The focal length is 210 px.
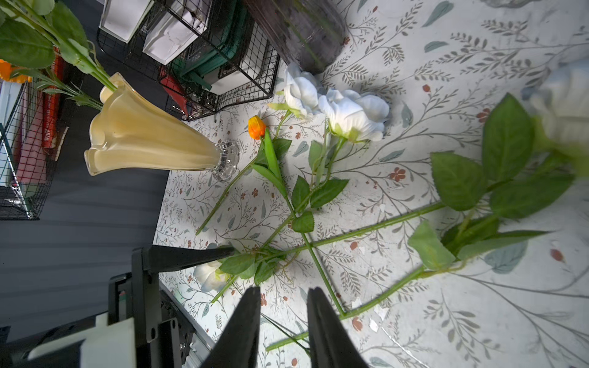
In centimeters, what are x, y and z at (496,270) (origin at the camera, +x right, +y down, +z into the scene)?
(17.8, 7.0, 17.3)

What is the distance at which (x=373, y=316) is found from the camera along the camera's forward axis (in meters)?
0.225

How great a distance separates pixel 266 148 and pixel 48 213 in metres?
0.628

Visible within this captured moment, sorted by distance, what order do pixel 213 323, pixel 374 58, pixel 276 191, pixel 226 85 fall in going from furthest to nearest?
pixel 226 85 → pixel 213 323 → pixel 276 191 → pixel 374 58

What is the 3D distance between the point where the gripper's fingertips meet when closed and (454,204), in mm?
158

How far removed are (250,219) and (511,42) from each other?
1.275 ft

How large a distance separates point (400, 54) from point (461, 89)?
0.281ft

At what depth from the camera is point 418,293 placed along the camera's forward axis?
20.3 centimetres

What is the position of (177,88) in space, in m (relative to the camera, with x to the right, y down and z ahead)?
(-0.268, -0.213, 0.514)

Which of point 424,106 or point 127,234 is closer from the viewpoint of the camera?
point 424,106

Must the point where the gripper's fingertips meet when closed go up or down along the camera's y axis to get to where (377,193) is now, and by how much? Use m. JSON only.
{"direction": "up", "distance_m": 0.036}

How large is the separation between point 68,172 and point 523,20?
89.8cm

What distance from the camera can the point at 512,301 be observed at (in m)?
0.164

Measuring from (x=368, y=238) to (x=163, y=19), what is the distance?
15.71 inches

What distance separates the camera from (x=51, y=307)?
55.6cm

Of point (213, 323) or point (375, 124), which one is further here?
point (213, 323)

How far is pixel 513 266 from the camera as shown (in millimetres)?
168

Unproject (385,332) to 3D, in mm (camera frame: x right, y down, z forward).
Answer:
(104, 149, 215)

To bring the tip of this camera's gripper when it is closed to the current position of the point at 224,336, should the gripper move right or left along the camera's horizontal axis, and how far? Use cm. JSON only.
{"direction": "left", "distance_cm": 2.0}

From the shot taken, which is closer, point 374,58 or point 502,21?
point 502,21

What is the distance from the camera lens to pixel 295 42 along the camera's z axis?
0.290 m

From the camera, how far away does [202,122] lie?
0.606 m

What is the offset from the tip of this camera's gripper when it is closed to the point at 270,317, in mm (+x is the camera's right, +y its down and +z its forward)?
(-24, 145, 220)

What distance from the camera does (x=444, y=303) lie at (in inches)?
7.47

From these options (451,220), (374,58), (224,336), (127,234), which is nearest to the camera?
(224,336)

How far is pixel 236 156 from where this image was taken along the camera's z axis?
17.79 inches

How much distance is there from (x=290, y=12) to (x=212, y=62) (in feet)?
0.592
